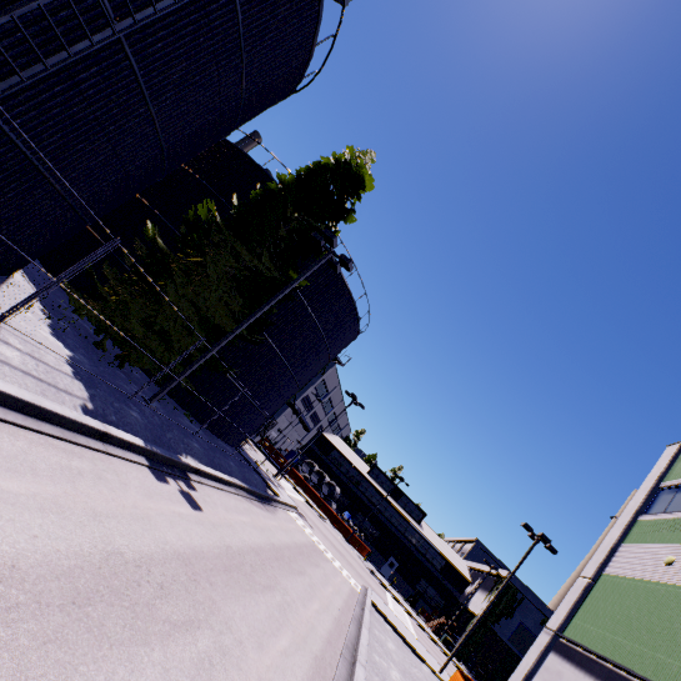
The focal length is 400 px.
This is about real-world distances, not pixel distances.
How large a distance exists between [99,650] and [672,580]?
15.1 metres

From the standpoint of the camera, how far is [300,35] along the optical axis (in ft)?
42.7

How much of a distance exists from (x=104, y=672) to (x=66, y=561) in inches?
58.0

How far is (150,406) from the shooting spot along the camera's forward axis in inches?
614

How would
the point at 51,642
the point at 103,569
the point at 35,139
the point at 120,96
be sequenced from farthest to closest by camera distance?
the point at 120,96 > the point at 35,139 > the point at 103,569 > the point at 51,642

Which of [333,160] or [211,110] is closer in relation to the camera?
[211,110]

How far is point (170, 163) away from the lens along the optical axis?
14.1 metres

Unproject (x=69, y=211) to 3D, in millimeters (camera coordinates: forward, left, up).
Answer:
(12176, 7814, 3684)

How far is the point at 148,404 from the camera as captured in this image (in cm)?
1551

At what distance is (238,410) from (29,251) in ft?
46.6

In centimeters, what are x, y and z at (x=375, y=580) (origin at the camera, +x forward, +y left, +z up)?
(3907, -359, -2423)

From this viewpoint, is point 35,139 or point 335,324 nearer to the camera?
point 35,139

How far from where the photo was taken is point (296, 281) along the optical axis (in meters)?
17.7

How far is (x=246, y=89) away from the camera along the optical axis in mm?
13328

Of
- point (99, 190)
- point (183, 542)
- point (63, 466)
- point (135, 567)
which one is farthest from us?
point (99, 190)

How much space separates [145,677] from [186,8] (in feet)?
41.8

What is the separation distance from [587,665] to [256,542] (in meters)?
11.1

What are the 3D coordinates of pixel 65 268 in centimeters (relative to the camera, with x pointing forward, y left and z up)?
(2125, 1390, 361)

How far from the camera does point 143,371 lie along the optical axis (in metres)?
20.9

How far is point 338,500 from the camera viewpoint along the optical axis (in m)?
57.9

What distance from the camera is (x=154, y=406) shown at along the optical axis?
15.8m

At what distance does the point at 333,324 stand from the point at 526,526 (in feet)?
58.7

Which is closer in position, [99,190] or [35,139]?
[35,139]
